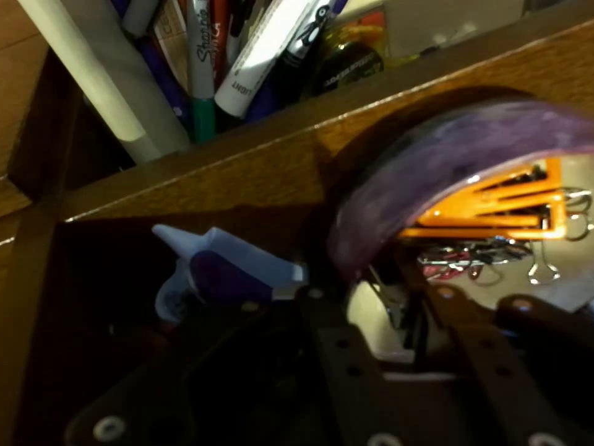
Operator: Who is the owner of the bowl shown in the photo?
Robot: The photo cannot show this.
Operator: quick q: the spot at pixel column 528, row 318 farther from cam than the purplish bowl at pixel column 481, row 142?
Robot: no
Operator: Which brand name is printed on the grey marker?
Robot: Sharpie.
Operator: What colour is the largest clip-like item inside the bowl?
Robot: Orange.
